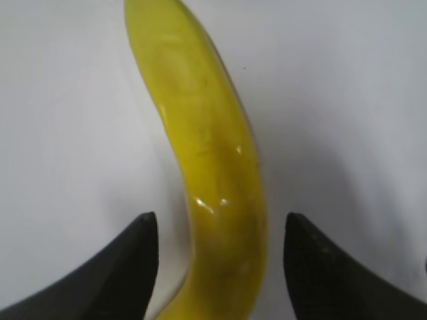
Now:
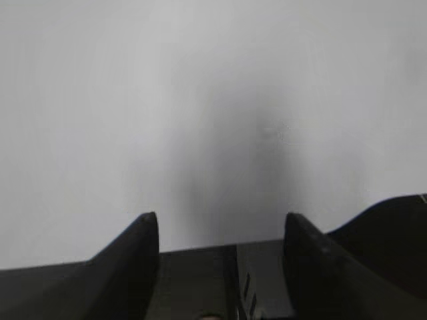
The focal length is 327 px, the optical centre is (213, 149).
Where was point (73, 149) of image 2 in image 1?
out of view
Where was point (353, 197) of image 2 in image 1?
out of view
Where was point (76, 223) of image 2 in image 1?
out of view
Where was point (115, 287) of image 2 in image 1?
on the gripper
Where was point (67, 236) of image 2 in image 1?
out of view
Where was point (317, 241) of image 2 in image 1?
on the gripper
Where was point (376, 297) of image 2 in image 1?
on the gripper
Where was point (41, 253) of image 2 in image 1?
out of view
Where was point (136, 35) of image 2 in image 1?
out of view
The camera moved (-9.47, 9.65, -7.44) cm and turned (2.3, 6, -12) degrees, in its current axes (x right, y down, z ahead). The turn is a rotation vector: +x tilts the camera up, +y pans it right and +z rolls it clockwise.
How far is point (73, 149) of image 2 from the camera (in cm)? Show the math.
In image 1: out of view, so can't triangulate
Estimated depth ≈ 21.2 cm
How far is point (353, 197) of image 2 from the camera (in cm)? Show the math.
In image 1: out of view, so can't triangulate
Estimated depth ≈ 24.4 cm
